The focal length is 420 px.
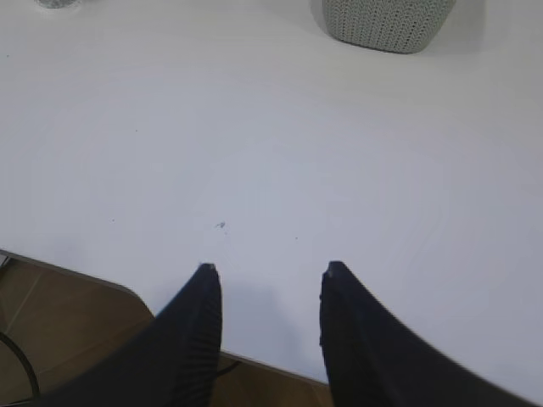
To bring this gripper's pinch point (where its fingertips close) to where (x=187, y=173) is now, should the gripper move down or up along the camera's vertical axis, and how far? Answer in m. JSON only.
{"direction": "up", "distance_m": 0.039}

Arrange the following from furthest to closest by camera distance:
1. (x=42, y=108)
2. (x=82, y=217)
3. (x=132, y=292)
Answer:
(x=42, y=108)
(x=82, y=217)
(x=132, y=292)

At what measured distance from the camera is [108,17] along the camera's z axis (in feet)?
1.68

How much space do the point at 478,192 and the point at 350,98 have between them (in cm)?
15.6

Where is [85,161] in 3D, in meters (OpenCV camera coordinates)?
(-0.177, -0.024, 0.394)

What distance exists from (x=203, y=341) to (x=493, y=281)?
0.31 m

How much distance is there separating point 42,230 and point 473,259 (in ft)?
1.18

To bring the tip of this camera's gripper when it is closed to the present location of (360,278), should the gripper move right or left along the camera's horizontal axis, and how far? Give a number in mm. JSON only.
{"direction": "right", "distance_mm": 71}

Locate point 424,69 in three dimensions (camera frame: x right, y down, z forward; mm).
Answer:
(170, -132, 470)

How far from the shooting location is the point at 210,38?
1.621 feet

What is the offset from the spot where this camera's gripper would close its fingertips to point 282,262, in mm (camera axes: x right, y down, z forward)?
(9, 36, 220)

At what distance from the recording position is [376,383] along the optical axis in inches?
2.59

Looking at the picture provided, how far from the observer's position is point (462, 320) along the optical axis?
318 millimetres

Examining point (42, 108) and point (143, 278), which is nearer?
point (143, 278)

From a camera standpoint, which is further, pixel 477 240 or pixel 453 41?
pixel 453 41

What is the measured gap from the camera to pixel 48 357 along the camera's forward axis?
0.97 metres

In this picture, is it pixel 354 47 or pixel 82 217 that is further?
pixel 354 47

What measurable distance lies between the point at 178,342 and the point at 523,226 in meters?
0.37

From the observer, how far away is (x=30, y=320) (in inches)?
39.94

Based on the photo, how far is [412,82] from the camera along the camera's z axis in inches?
18.07

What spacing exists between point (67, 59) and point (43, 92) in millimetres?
53

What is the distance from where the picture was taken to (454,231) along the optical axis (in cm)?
35.9

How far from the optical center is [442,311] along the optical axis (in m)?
0.32

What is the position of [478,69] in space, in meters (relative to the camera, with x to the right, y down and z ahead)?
(0.231, -0.133, 0.472)

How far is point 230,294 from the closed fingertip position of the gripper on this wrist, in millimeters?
216

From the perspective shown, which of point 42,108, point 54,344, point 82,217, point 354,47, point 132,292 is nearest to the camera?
point 132,292

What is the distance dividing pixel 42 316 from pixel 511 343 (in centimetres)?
104.1
